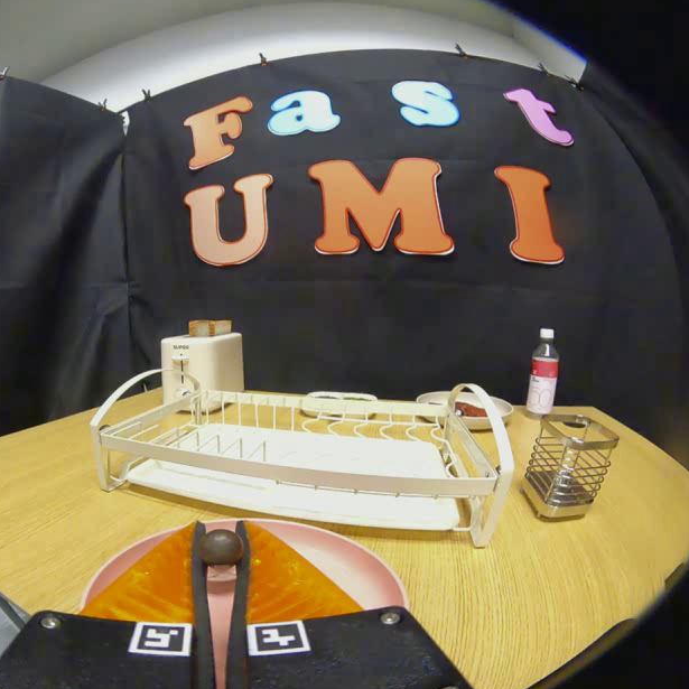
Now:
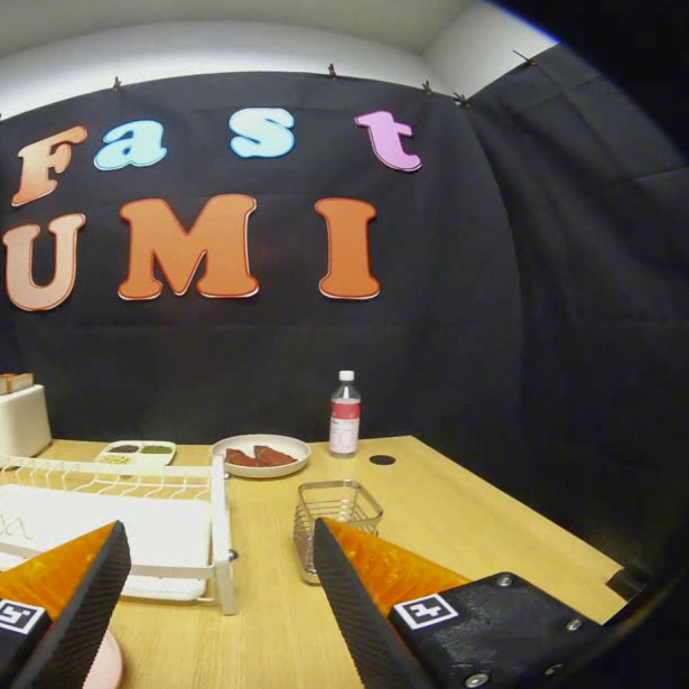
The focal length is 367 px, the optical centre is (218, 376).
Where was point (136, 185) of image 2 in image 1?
[317, 148]
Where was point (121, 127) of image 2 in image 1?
[286, 96]
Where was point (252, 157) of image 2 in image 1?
[425, 125]
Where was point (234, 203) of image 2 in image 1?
[420, 166]
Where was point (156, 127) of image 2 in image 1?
[321, 96]
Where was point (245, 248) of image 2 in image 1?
[437, 208]
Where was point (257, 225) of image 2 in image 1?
[444, 188]
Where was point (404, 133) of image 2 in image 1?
[549, 110]
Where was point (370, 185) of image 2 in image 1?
[537, 156]
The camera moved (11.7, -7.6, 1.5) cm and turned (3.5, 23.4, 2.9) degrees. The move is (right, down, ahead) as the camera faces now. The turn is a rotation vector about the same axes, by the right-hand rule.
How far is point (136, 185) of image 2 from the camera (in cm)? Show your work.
In image 1: (317, 148)
Lens distortion: too large to triangulate
Estimated depth ≈ 85.9 cm
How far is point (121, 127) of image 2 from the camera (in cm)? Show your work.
In image 1: (286, 96)
Lens distortion: too large to triangulate
Estimated depth ≈ 84.6 cm
